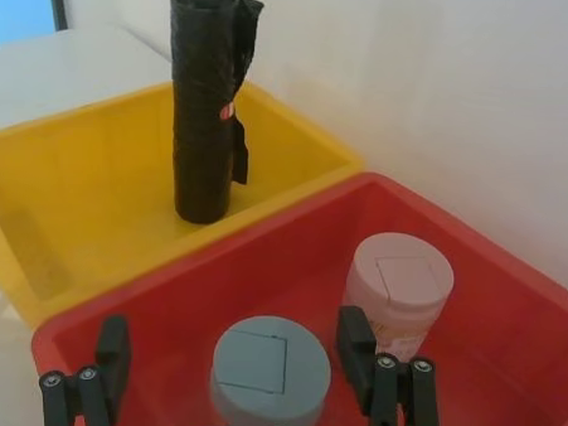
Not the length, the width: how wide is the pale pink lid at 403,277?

4.7 centimetres

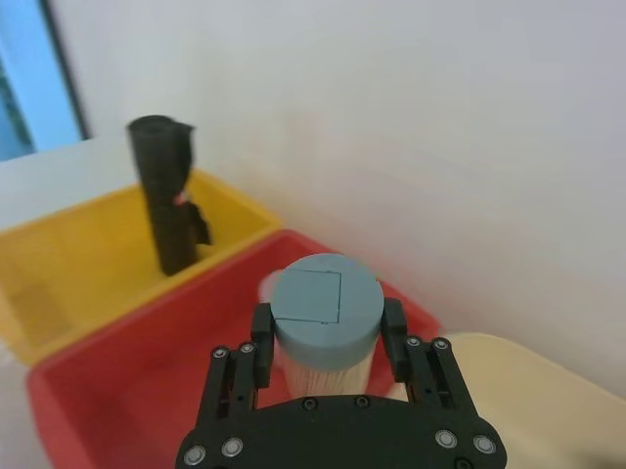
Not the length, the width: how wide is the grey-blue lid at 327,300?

4.7 centimetres

